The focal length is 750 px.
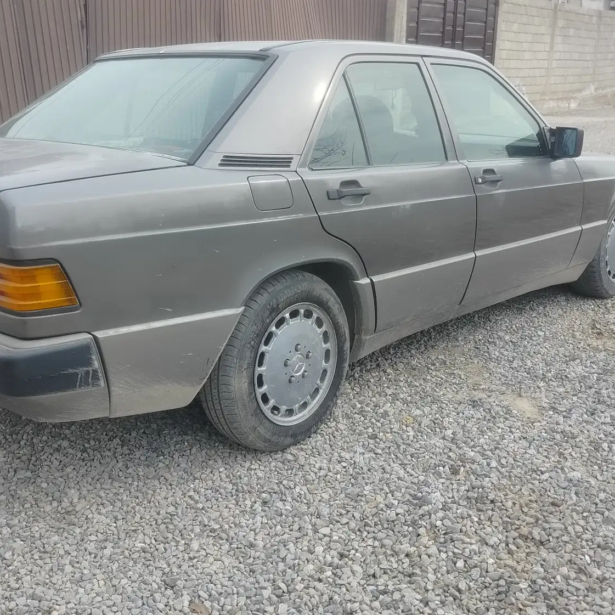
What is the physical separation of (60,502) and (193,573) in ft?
2.01

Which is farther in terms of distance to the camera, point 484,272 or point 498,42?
point 498,42

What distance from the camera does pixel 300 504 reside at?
8.72 ft

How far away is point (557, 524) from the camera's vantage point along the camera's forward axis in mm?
2587

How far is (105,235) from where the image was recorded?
2.24 meters

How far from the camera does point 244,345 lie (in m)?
2.70

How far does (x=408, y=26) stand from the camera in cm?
1426

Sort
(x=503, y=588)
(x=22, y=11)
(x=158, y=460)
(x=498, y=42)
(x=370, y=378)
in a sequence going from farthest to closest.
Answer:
1. (x=498, y=42)
2. (x=22, y=11)
3. (x=370, y=378)
4. (x=158, y=460)
5. (x=503, y=588)

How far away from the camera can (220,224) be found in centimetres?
251

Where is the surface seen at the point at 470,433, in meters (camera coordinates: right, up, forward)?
(0.67, -0.52, 3.19)

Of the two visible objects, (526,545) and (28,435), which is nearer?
(526,545)

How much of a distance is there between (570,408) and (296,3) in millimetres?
9359

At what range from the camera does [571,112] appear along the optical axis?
22.4 m

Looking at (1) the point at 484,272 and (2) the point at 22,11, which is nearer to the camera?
(1) the point at 484,272

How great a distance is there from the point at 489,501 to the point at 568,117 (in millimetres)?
19968

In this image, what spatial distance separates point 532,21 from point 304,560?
65.4ft

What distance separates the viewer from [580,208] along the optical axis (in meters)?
4.40

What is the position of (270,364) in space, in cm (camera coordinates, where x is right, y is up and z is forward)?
(-14, -21, 285)

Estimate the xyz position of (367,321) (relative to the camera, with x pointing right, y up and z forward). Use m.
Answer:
(0.25, -0.06, 3.21)

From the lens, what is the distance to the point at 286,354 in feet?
9.48

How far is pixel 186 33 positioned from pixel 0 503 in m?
7.71

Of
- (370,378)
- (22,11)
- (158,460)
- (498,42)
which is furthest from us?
(498,42)

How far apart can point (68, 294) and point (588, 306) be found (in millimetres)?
3596
